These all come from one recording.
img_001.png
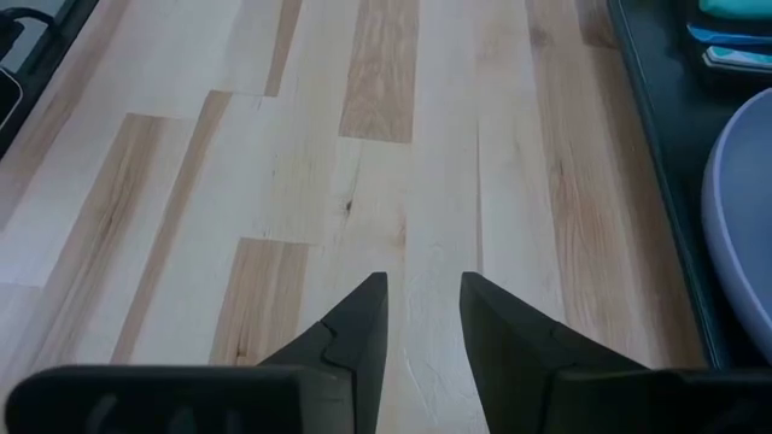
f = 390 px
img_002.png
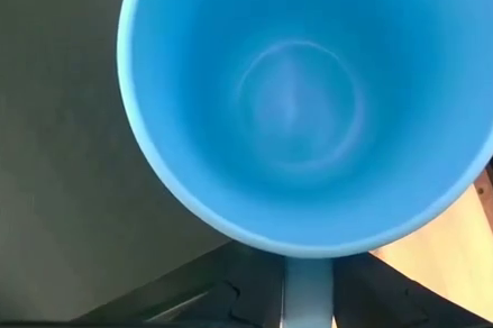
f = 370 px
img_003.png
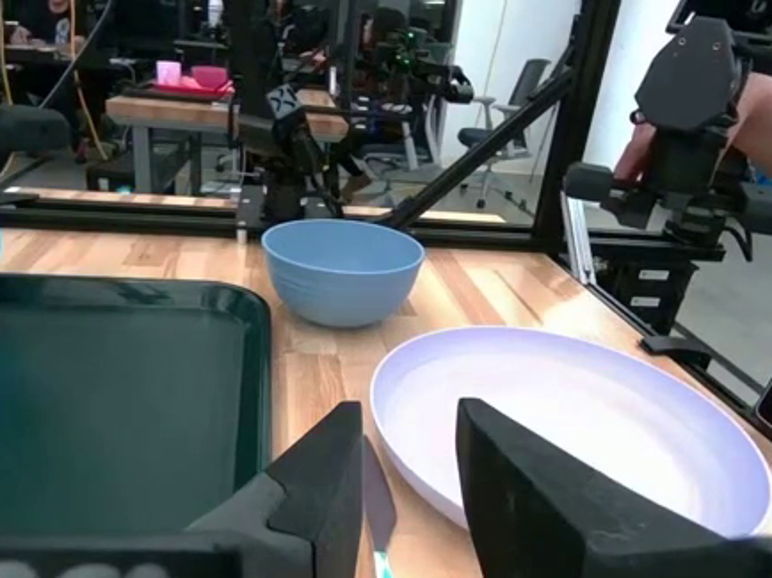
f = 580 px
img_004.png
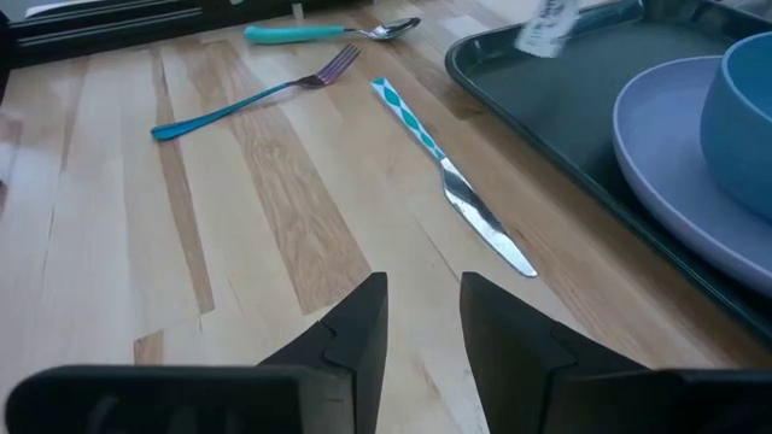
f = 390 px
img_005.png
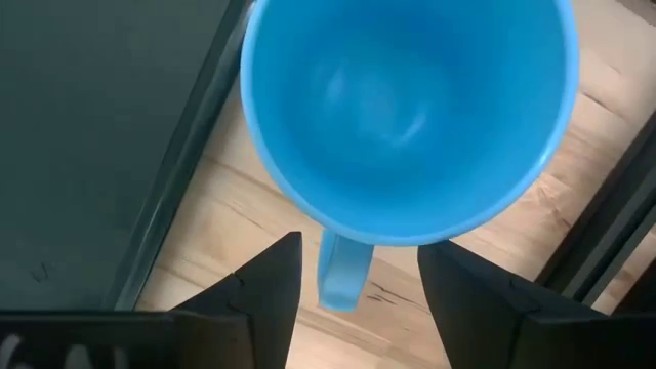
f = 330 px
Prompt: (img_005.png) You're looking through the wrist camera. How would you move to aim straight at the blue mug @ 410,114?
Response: 0.9 inches right and 1.4 inches up to line up with the blue mug @ 410,114.

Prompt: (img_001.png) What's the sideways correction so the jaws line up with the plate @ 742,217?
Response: 7.8 inches right, more or less.

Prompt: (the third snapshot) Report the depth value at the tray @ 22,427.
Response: The camera is 14.3 inches from the tray @ 22,427.

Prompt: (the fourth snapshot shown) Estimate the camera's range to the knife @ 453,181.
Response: I'd say 11.0 inches.

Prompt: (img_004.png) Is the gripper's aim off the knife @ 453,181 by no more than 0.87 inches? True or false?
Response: false

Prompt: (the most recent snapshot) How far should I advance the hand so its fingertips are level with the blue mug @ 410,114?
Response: Looks like 1.9 inches.

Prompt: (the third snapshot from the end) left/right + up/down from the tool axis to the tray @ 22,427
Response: Needs 9.0 inches left and 5.1 inches down to point at the tray @ 22,427.

